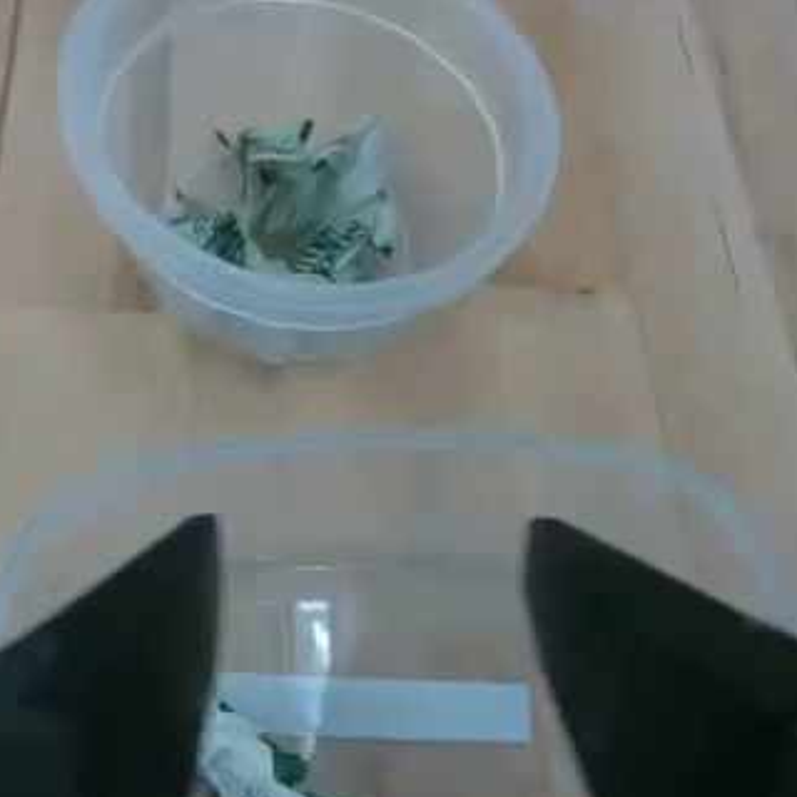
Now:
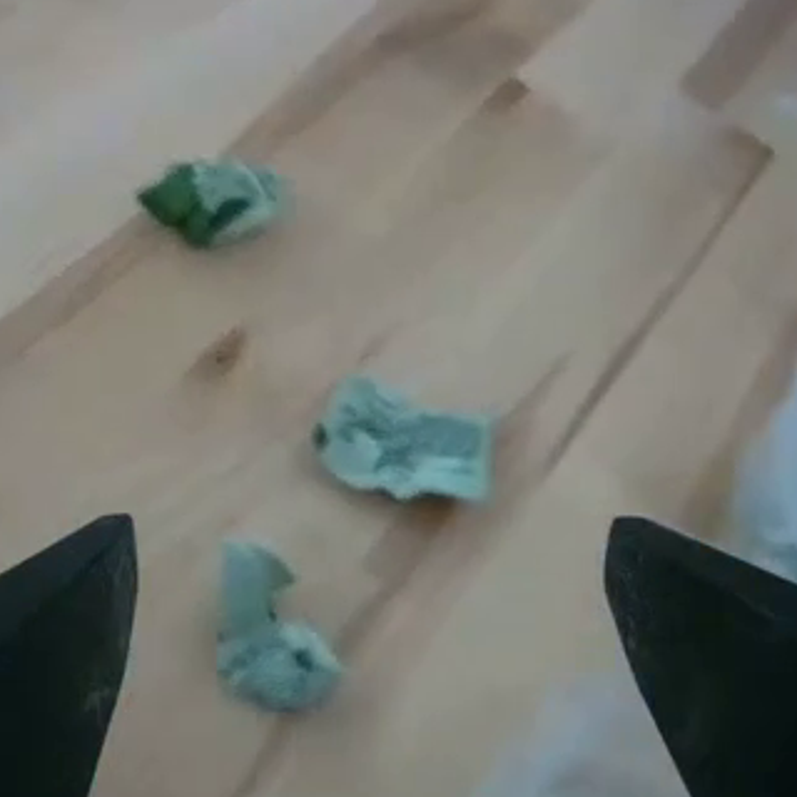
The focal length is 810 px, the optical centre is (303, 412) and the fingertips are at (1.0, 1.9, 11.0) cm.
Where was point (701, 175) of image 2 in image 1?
out of view
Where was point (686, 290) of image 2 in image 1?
[14, 83]
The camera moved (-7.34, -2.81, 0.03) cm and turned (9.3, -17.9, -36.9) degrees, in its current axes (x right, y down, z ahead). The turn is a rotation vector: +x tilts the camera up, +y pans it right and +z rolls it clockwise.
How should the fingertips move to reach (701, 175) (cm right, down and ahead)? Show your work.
Same point in image 1: out of view, so can't triangulate
Estimated depth ≈ 29.1 cm
Right of the camera = (x − centre x) × depth ÷ focal length = (701 − 303) × 29.1 ÷ 810 = 14.3 cm
Down from the camera = (y − centre y) × depth ÷ focal length = (175 − 412) × 29.1 ÷ 810 = -8.5 cm
From the fingertips = (right, down, depth) − fingertips = (14.3, -8.5, 29.1) − (1.0, 1.9, 11.0) = (13.3, -10.4, 18.1) cm
Between the fingers? no
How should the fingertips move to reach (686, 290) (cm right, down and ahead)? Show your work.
Same point in image 1: (14, 83)
Lens distortion: small
Without the rotation = (14, 83) rotated by (-9.3, 17.9, 36.9) degrees = (464, 204)
Parallax in x = 464 − 686 = -222 px
Pixels from centre = 464 − 303 = 161 px
Depth = (focal length × move right − pixels from centre × move ahead) ÷ parallax = (810 × (-7.34) − 161 × 0.03) ÷ (-222) = (-5945.4 − 4.83) ÷ (-222) = -5950.23 ÷ (-222) = 26.8 cm
Right of the camera = (x − centre x) × depth ÷ focal length = (686 − 303) × 26.8 ÷ 810 = 12.7 cm
Down from the camera = (y − centre y) × depth ÷ focal length = (290 − 412) × 26.8 ÷ 810 = -4.0 cm
From the fingertips = (right, down, depth) − fingertips = (12.7, -4.0, 26.8) − (1.0, 1.9, 11.0) = (11.7, -5.9, 15.8) cm
Between the fingers? no
